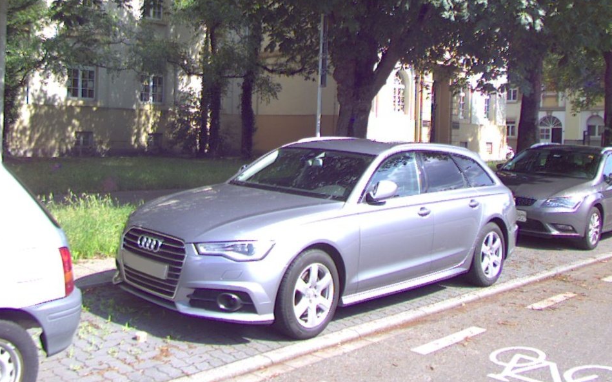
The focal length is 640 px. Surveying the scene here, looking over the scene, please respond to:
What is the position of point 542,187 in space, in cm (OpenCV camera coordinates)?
(332, -8, 982)

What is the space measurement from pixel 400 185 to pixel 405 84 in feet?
99.7

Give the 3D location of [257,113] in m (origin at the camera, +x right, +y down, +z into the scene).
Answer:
(-2.66, -4.06, 34.75)

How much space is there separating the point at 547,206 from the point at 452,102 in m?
29.8

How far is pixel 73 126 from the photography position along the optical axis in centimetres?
2730

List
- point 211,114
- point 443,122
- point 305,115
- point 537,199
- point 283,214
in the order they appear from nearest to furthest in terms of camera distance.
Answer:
1. point 283,214
2. point 537,199
3. point 211,114
4. point 305,115
5. point 443,122

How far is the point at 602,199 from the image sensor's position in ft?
32.9

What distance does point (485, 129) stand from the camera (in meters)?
42.3

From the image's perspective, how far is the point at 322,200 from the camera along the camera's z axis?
539 cm

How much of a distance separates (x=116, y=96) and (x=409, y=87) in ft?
53.1

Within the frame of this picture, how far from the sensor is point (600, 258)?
9.29m

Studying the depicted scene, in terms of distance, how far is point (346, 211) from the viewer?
5291 mm

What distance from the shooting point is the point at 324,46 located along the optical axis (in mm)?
10304

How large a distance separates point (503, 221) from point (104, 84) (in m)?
24.5

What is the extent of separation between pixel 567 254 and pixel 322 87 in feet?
13.6

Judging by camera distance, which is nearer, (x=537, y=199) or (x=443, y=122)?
(x=537, y=199)

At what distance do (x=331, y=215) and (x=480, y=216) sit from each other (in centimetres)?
226

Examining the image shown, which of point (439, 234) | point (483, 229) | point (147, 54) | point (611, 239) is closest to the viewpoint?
point (439, 234)

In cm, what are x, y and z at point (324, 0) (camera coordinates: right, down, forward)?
(27, -271, 946)

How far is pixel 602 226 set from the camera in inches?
401

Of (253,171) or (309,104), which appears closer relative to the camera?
(253,171)

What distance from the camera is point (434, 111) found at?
3878 centimetres

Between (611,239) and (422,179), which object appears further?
(611,239)
